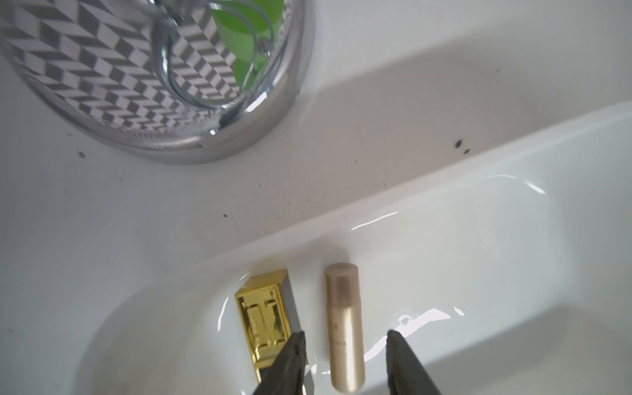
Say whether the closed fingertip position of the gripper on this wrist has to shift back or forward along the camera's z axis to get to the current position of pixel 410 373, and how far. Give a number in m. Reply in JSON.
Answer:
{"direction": "back", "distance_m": 0.028}

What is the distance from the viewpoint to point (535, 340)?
0.151 metres

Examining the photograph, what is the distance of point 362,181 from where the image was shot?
5.42 inches

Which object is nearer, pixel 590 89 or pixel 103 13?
pixel 103 13

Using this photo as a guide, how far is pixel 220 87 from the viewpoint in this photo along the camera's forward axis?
115 millimetres

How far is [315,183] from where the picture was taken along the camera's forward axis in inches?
5.38

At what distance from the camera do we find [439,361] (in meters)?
0.148

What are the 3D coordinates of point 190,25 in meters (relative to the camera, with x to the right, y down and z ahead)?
(-0.073, -0.088, 0.112)

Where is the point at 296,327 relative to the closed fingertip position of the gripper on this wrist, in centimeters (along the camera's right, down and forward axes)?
(-2.3, 1.3, 3.5)

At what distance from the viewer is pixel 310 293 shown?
0.455 feet

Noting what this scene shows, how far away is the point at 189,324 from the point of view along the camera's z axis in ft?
0.453

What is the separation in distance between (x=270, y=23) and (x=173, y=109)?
0.214 feet

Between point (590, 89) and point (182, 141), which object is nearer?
point (182, 141)

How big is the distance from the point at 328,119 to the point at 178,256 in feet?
0.399

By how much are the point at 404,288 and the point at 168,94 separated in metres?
0.168

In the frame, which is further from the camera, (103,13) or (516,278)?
(516,278)

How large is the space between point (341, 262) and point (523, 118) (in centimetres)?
14.3

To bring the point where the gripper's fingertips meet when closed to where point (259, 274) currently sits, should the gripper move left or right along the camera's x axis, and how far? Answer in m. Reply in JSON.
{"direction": "left", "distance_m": 0.046}

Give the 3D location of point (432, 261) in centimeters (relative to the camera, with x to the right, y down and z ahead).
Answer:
(6.2, 3.0, 14.2)

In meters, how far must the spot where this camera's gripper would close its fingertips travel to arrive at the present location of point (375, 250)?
0.057

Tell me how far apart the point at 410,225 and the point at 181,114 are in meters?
0.140

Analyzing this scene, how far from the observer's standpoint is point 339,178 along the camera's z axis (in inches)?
5.40

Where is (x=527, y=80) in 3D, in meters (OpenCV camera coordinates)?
(0.120, -0.078, 0.138)

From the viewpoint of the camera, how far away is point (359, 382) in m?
0.129

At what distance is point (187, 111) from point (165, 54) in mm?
28
